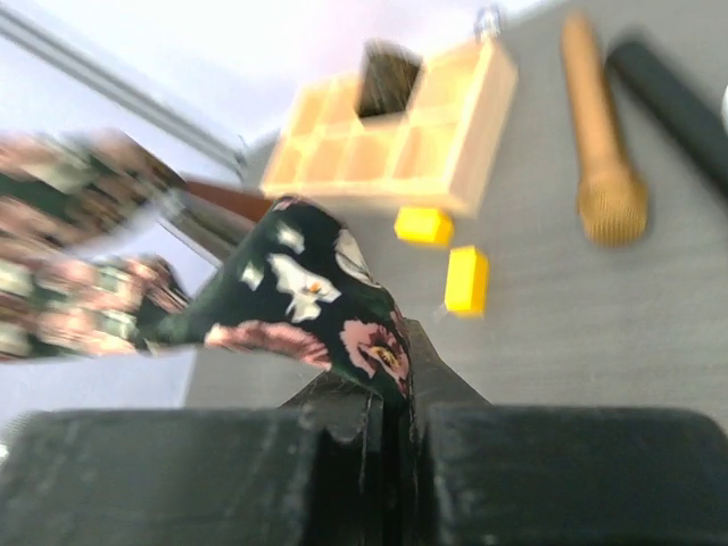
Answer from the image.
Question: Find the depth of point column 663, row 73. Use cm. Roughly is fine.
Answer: 34 cm

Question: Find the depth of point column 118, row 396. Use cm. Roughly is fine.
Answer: 72 cm

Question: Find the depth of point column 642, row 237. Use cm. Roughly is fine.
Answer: 35 cm

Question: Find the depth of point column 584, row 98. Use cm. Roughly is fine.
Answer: 39 cm

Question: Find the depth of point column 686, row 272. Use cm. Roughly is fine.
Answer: 32 cm

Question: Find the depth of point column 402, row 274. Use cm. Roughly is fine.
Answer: 50 cm

